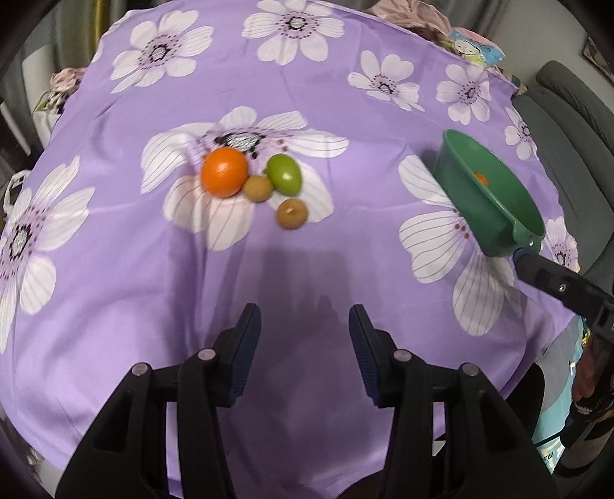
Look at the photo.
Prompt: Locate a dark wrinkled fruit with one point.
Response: I can't see the dark wrinkled fruit here.

Prompt: Give a pixel on the green fruit, and its distance along the optical axis in inches.
Response: (x=284, y=174), 8.1 inches

Prompt: Need depth of the point at (x=221, y=189) from the camera. Report lengths in inches. Answer in a sentence.
Response: The point at (x=221, y=189) lies at roughly 7.3 inches from the camera.

Prompt: Determine the distance from the point at (x=222, y=189) to the point at (x=448, y=113). Report lengths in inches. Answer in a sentence.
Response: The estimated distance from the point at (x=448, y=113) to the point at (x=222, y=189) is 29.6 inches.

